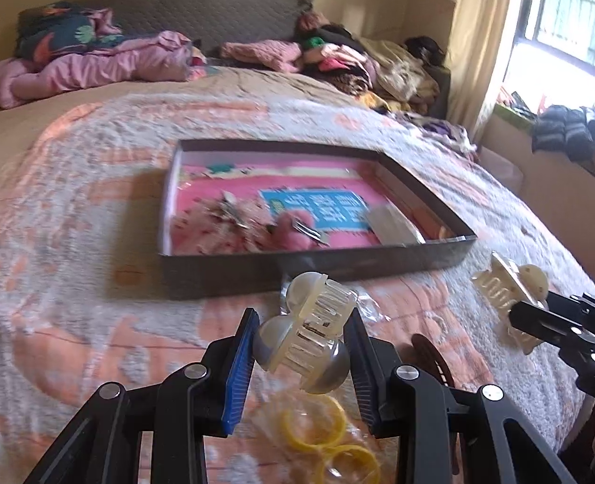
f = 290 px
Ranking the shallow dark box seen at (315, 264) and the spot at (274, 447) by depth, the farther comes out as the shallow dark box seen at (315, 264).
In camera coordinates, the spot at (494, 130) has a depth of 1460 mm.
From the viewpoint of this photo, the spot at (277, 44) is 1454 mm away.
